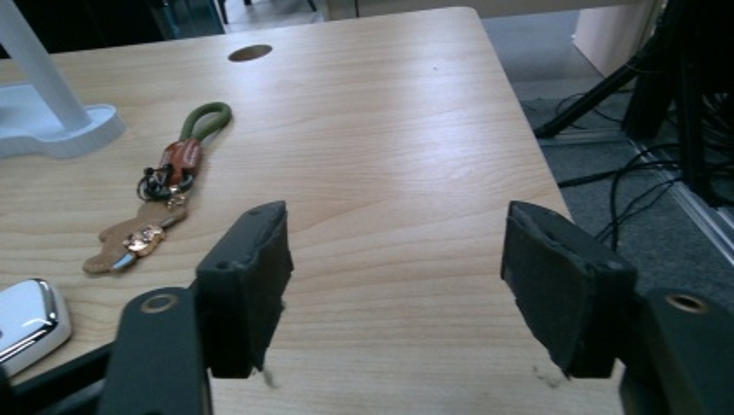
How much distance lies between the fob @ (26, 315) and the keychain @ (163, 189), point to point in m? 0.090 m
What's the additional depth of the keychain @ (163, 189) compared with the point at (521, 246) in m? 0.133 m
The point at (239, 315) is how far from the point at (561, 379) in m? 0.109 m
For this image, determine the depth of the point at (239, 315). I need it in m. 0.069 m
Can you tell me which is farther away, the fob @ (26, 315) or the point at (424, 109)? The point at (424, 109)
